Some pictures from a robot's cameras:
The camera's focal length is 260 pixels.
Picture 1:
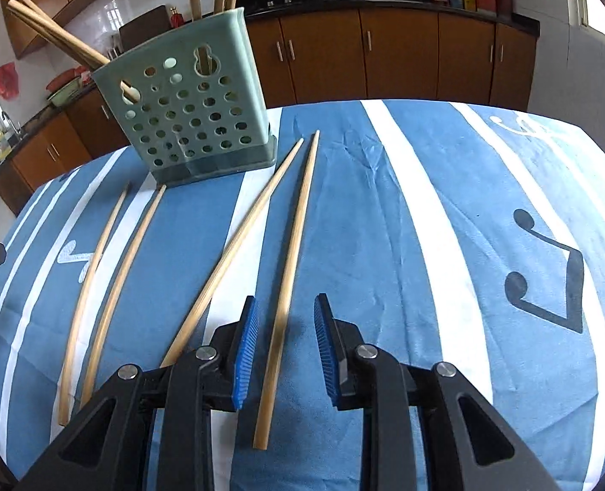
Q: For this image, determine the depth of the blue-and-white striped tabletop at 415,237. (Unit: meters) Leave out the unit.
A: 0.16
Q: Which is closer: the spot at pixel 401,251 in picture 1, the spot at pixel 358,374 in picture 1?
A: spot at pixel 358,374 in picture 1
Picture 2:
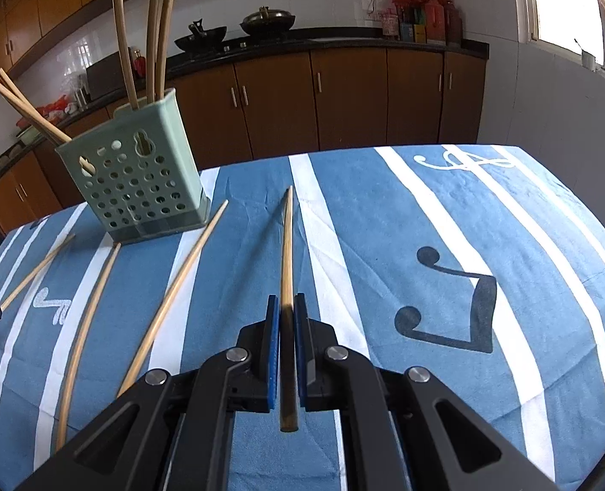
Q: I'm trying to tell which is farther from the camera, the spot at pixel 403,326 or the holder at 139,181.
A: holder at 139,181
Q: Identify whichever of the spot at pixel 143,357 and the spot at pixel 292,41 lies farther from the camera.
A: spot at pixel 292,41
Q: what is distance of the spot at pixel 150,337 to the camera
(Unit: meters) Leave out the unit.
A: 0.17
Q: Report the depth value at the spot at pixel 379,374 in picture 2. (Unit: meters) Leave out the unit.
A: 0.07
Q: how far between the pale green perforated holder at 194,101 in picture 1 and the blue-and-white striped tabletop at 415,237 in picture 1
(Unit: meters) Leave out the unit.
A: 0.19
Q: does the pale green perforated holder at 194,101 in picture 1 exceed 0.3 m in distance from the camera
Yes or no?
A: No
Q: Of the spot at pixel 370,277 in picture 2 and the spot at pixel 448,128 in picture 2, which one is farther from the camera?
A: spot at pixel 448,128 in picture 2
